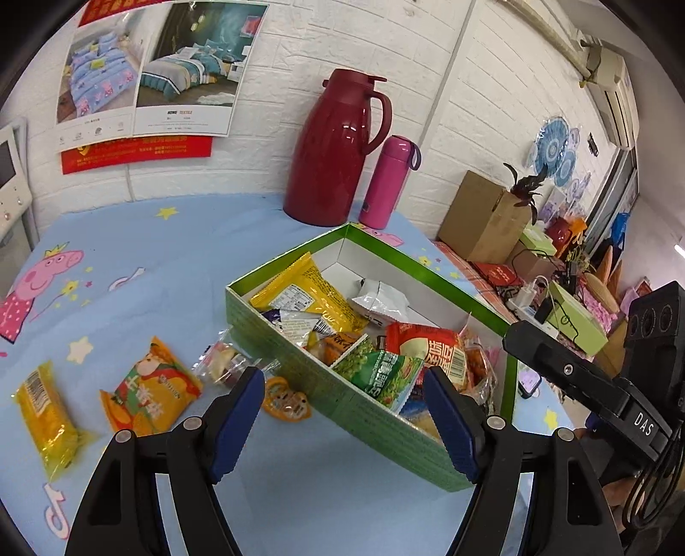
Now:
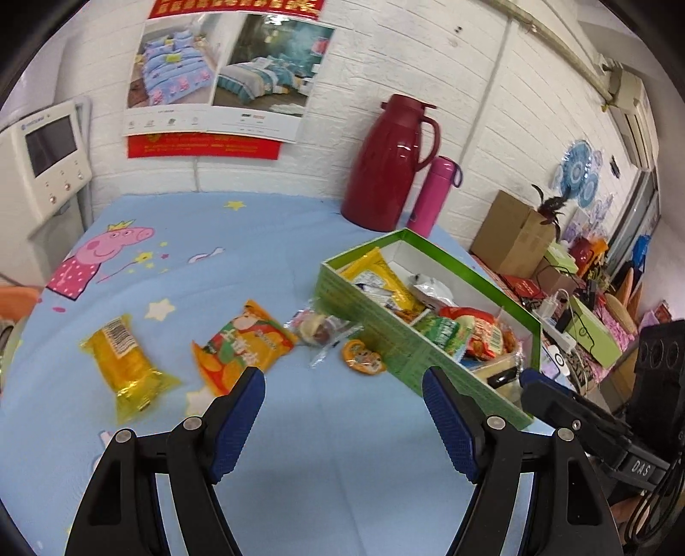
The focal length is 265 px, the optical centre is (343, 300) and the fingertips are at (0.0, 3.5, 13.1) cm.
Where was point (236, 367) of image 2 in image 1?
[143, 419]
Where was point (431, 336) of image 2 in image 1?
[362, 378]
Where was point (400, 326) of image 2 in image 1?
[319, 369]
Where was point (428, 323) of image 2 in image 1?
[359, 361]
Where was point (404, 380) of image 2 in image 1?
[338, 422]
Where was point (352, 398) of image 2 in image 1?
[272, 452]
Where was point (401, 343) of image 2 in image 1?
[325, 386]
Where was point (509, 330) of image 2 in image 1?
[477, 347]
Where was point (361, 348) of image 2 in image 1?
[282, 389]
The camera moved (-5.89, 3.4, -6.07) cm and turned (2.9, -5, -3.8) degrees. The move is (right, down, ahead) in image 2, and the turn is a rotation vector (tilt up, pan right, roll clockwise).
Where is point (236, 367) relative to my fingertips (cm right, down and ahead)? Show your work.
Match in image 1: (143, 419)
Lens distortion: too large to triangulate
Depth by eye ~ 22.5 cm
Right of the camera ~ -9.9 cm
Down from the camera ~ 6.1 cm
Offset = (right, down, depth) - fingertips = (-9.9, 6.1, 22.5) - (0.0, 3.5, 13.1) = (-9.9, 2.6, 9.4) cm
Would closing now pinch that exact spot? no
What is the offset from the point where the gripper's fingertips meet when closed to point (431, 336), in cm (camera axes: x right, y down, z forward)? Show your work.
Match in image 1: (362, 378)
Lens distortion: small
Without the rotation = (362, 378) rotated by (-2.9, 5, 3.8) degrees = (380, 396)
Disparity in y = 396 - 336 = 60 px
Pixels from centre = 396 - 300 = 96 px
Depth = (focal length * move down - pixels from centre * move ahead) / disparity = (265 * 3.4 - 96 * (-6.07)) / 60 = (901 - (-582.72)) / 60 = 1483.72 / 60 = 24.7 cm
Right of the camera ~ 8.6 cm
Down from the camera ~ 3.5 cm
Offset = (right, down, depth) - fingertips = (8.6, 3.5, 24.7) - (0.0, 3.5, 13.1) = (8.6, 0.0, 11.6) cm
Would closing now pinch that exact spot? no
